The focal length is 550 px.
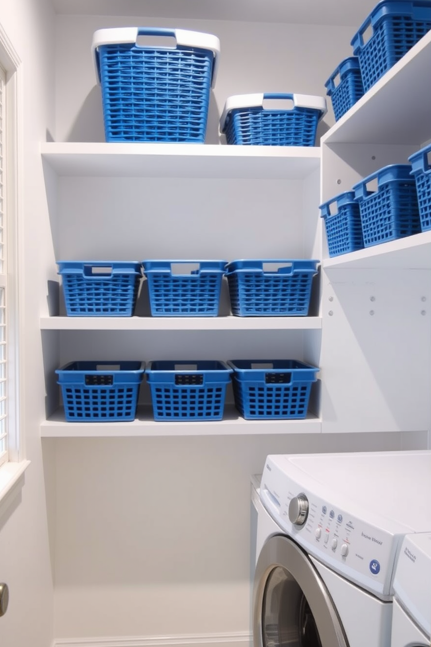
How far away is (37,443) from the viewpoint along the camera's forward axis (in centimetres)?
187

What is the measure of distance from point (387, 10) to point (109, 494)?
1.94 meters

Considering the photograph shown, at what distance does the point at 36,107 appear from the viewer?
73.1 inches

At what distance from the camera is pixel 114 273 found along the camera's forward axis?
74.5 inches

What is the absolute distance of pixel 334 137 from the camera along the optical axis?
1.95 metres

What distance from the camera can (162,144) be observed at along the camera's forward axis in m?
1.89

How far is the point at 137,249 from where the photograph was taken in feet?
7.33

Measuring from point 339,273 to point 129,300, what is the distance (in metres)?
0.77

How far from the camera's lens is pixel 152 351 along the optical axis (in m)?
2.25

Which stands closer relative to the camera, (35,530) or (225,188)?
(35,530)

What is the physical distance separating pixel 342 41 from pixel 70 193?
129 centimetres

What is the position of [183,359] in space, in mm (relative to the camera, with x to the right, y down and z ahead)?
(-133, 149, 2257)

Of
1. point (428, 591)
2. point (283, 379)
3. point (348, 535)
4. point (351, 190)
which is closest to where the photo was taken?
point (428, 591)

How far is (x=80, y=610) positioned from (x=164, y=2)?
2.43 metres

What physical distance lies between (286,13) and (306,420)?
160cm

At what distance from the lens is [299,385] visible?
1.99 meters

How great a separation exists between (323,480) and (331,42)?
1.79 meters

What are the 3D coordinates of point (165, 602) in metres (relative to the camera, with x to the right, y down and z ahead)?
(-0.21, 1.16, 2.26)

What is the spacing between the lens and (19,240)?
164cm

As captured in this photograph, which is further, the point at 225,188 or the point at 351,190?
the point at 225,188

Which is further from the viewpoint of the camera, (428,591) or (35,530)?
(35,530)

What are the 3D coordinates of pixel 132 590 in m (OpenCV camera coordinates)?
(-0.34, 1.10, 2.25)

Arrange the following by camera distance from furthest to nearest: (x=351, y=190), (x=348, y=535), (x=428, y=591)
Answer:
(x=351, y=190)
(x=348, y=535)
(x=428, y=591)
